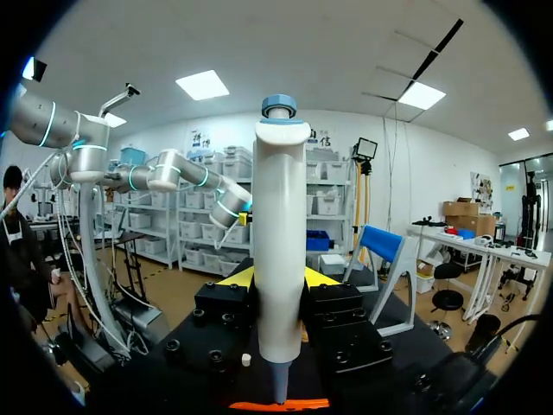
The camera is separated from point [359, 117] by 2.61 m.
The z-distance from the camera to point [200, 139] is 2.88 m.
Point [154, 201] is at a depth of 2.38 m.
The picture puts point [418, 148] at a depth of 2.48 m.
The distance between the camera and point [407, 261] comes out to 0.32 m.
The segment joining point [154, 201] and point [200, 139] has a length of 1.34 m.
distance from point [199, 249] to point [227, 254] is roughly 0.50 m
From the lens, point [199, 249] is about 2.52 m away.
